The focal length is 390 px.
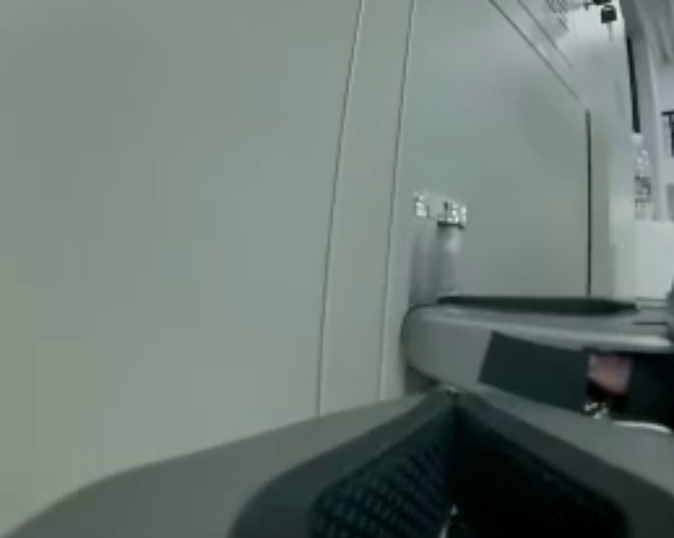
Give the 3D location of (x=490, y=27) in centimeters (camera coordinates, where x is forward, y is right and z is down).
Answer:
(20.9, 9.3, -15.6)

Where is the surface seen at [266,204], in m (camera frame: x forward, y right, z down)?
(0.128, -0.023, -0.020)

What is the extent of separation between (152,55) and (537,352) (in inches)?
5.77

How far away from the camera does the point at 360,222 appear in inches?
6.05

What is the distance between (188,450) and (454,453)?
0.08m

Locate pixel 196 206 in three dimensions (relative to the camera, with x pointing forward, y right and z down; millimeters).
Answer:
(115, -41, -17)

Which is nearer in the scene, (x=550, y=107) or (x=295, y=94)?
(x=295, y=94)

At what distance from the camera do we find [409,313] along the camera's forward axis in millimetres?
162

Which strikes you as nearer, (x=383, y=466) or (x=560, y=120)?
(x=383, y=466)

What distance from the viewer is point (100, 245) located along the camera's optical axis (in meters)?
0.10

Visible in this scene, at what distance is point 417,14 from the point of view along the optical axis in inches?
6.50

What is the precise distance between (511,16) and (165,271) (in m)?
0.27

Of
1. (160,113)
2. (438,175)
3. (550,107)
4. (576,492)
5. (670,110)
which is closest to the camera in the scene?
(576,492)

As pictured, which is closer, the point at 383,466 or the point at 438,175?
the point at 383,466

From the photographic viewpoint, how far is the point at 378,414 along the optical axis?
10.2 cm

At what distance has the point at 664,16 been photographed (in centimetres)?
355.5

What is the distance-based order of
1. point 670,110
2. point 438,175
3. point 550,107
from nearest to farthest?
point 438,175, point 550,107, point 670,110

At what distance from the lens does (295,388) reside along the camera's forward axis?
140mm

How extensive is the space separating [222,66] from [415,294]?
119mm

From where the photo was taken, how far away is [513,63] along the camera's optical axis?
0.755ft

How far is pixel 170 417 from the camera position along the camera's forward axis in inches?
4.49

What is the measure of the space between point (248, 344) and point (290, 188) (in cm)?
5.2
